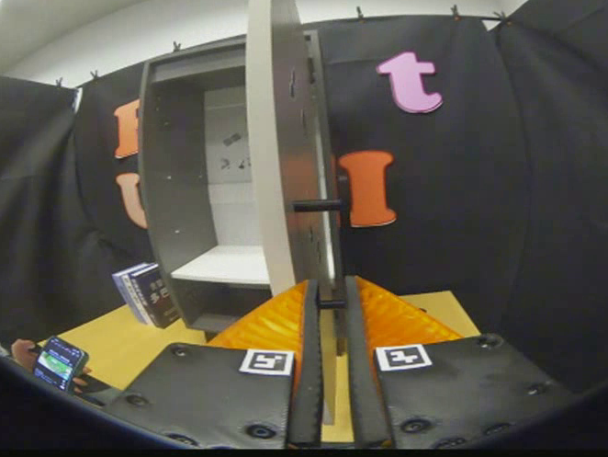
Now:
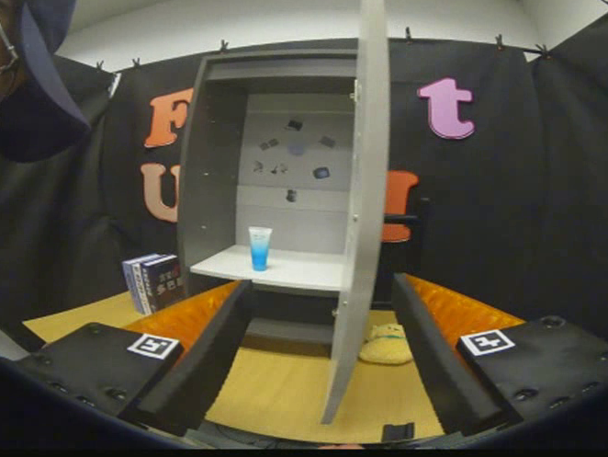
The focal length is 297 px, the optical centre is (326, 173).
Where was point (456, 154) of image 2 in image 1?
[428, 128]
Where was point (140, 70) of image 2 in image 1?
[100, 82]
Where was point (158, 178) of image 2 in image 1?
[134, 187]
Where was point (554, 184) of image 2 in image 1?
[533, 148]
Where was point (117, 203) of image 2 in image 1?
[101, 217]
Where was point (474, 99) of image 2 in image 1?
[437, 71]
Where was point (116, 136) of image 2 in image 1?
[87, 151]
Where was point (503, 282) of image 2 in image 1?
[496, 254]
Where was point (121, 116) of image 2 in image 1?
[89, 130]
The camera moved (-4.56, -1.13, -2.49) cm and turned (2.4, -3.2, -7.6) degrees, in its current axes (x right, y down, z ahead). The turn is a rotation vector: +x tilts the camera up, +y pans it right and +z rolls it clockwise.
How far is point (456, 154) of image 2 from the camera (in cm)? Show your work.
In image 1: (428, 128)
Lens distortion: too large to triangulate
Estimated depth ≈ 98.8 cm
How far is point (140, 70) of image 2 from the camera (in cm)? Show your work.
In image 1: (100, 82)
Lens distortion: too large to triangulate
Estimated depth ≈ 111.9 cm
